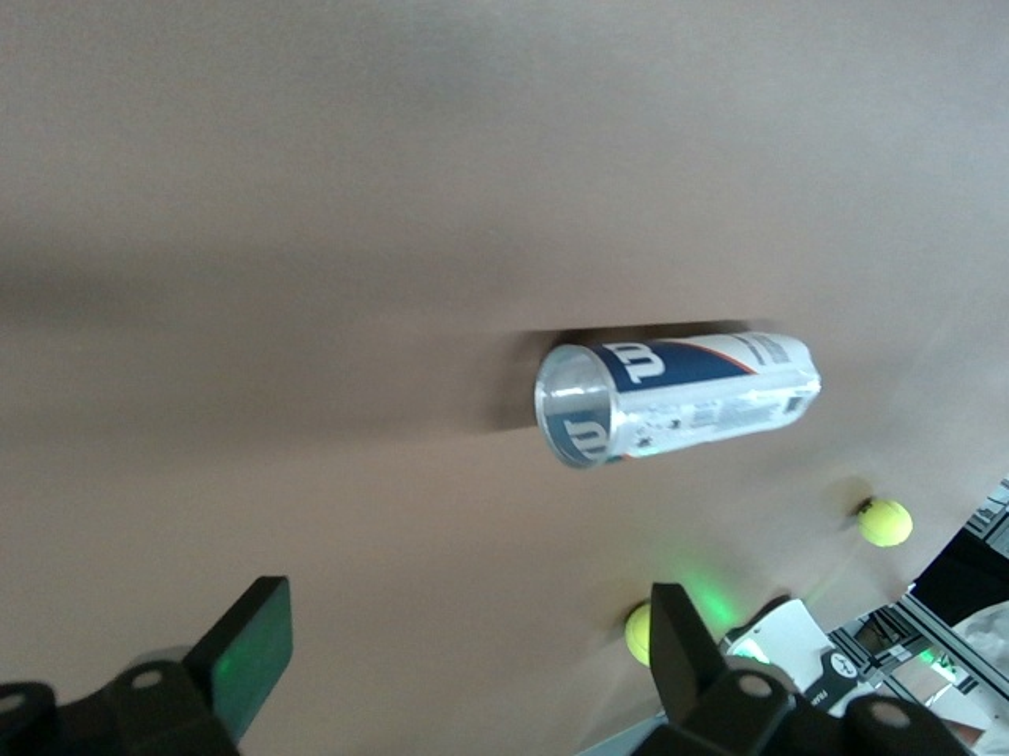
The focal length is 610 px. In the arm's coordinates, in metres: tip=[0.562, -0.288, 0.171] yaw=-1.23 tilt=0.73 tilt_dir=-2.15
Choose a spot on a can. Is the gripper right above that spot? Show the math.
Can: at (678, 397)
Where the gripper would land: (304, 318)
Gap right in the image ~ 0.191 m
Gap up in the image ~ -0.080 m
Image right, in the arm's axes = (cos(yaw), sin(yaw)) = (cos(-1.23), sin(-1.23)) = (0.334, -0.942)
Image up, in the arm's axes = (-sin(yaw), cos(yaw)) = (0.942, 0.334)
Move = gap right * image right + gap up * image up = 0.191 * (0.334, -0.942) + (-0.080) * (0.942, 0.334) = (-0.012, -0.207) m
Target = tip + move = (0.562, -0.288) + (-0.012, -0.207) = (0.550, -0.495) m
Distance to move = sqrt((-0.012)**2 + (-0.207)**2) = 0.207 m
Lined up (within 0.02 m)? 0.207 >= 0.02, so no
